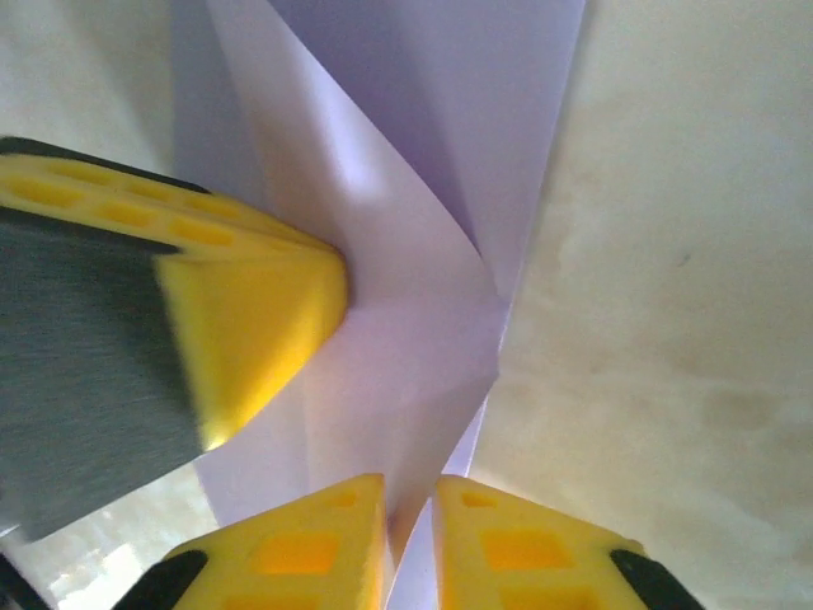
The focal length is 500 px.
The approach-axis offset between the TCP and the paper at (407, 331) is 0.8 inches.
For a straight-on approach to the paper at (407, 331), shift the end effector 0.0 inches left and 1.0 inches up.
